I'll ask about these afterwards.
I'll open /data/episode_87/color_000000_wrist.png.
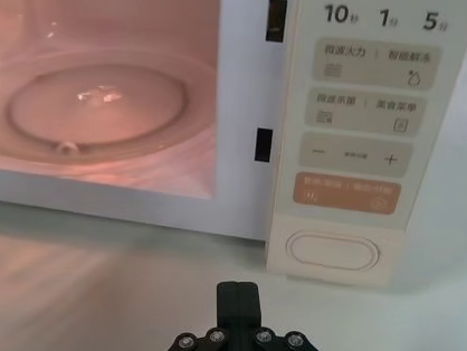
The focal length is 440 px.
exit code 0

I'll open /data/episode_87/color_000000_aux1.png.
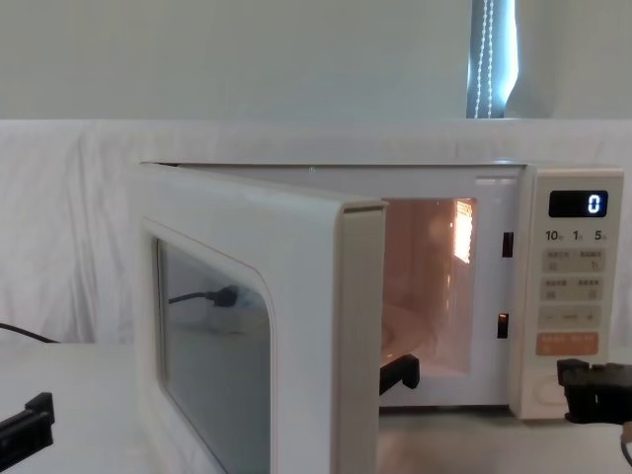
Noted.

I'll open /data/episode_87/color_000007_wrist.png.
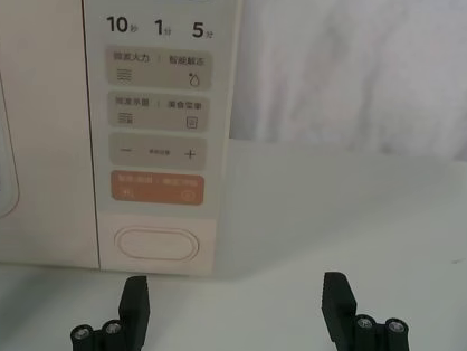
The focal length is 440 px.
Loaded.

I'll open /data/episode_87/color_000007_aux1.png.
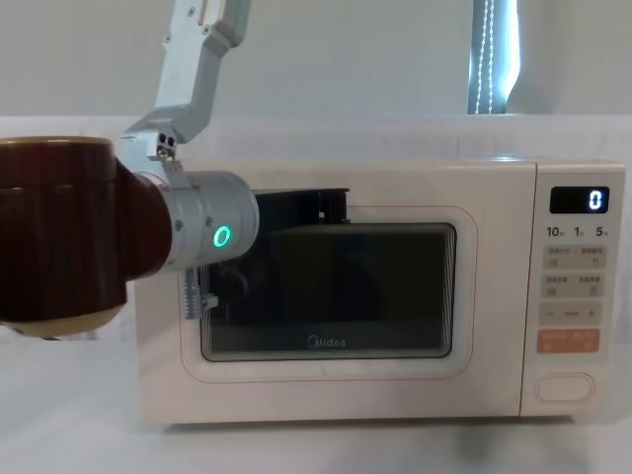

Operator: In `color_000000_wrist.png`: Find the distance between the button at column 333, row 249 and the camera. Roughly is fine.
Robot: 31 centimeters
